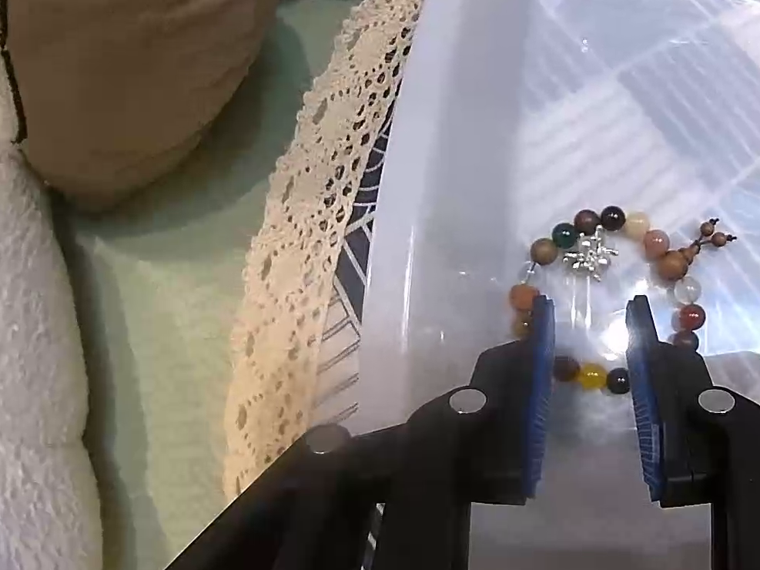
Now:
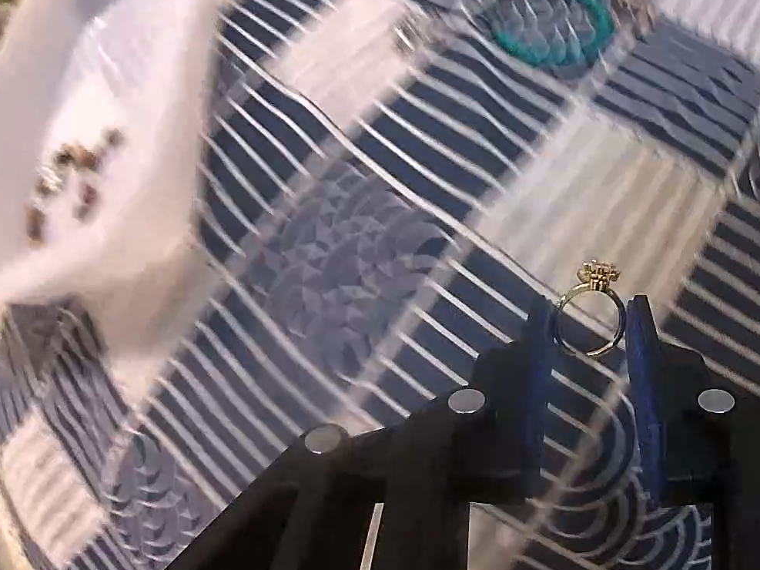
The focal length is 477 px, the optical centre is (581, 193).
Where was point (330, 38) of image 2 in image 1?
out of view
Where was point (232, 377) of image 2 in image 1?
out of view
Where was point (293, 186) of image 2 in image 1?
out of view
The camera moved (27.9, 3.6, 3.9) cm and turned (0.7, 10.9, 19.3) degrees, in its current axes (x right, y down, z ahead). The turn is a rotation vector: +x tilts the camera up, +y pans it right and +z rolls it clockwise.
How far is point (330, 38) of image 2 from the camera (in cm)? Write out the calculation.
Same point in image 1: out of view, so can't triangulate
Depth ≈ 20.3 cm
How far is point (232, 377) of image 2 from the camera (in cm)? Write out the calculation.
Same point in image 1: out of view, so can't triangulate
Depth ≈ 13.4 cm
